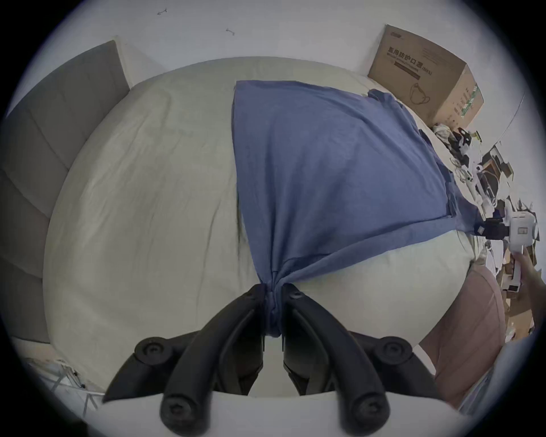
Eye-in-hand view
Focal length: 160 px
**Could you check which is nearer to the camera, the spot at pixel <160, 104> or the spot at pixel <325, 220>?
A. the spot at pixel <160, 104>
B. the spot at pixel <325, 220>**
B

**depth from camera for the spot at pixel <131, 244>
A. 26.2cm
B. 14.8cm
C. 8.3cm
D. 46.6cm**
B

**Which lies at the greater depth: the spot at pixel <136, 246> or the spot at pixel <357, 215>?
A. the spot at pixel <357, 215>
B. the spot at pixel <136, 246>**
A

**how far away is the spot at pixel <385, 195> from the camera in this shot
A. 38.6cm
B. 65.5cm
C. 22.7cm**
C

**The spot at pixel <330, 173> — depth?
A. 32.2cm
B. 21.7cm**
B

